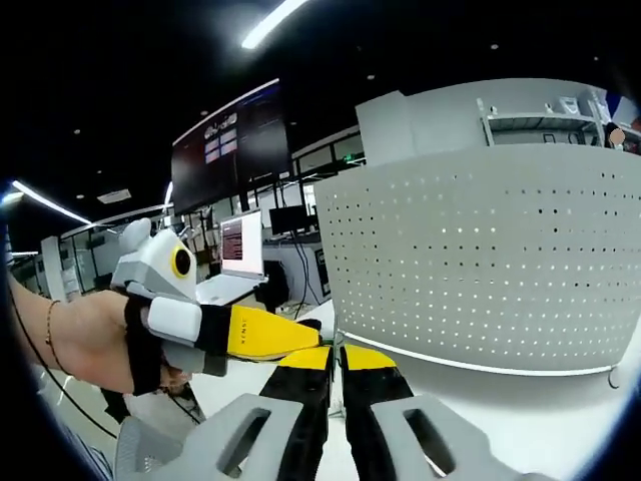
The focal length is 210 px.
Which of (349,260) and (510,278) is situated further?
(349,260)

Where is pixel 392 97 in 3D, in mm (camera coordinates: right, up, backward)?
(864, 2145, -2433)

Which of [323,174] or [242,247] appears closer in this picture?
[242,247]

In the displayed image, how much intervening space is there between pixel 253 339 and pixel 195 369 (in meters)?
0.047

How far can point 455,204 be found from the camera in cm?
26.5

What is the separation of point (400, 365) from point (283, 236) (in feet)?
9.559

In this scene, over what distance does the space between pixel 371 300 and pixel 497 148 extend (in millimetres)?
355

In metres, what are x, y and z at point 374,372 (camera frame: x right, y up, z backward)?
(0.017, -0.051, -0.074)

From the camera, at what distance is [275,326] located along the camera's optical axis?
0.325 feet

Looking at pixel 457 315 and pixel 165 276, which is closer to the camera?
pixel 165 276

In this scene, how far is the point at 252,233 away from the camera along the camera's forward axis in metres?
0.706

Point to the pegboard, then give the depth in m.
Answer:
(481, 262), 0.253 m

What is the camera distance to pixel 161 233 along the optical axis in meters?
0.135

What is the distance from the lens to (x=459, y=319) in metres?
0.291

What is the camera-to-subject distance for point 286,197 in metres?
5.034

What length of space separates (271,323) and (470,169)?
29.7 cm

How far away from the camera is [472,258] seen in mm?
262

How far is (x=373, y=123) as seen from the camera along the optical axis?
2.732m

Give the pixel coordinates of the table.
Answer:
(521, 422)
